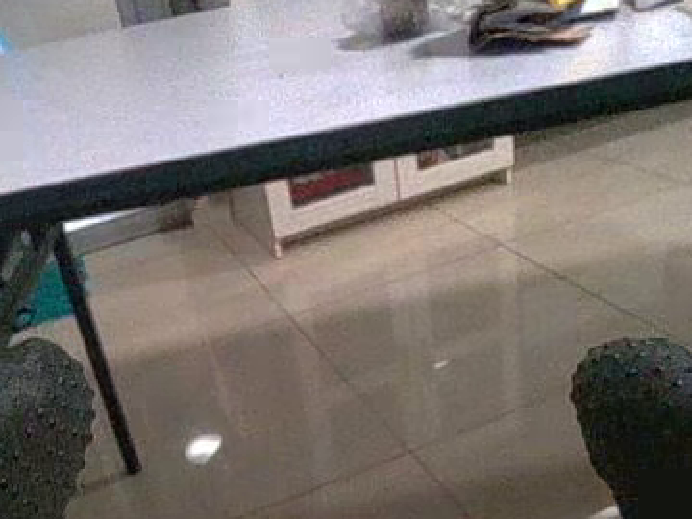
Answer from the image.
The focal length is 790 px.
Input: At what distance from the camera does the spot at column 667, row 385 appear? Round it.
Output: 8 cm
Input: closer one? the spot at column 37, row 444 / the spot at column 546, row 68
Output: the spot at column 37, row 444
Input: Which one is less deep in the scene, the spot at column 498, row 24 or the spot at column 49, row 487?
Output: the spot at column 49, row 487
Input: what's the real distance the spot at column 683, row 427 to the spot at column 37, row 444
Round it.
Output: 7 cm
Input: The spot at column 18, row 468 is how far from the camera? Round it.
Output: 8 cm
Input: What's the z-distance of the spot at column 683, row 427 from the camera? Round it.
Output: 8 cm
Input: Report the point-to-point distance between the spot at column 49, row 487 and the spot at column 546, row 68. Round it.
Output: 46 cm
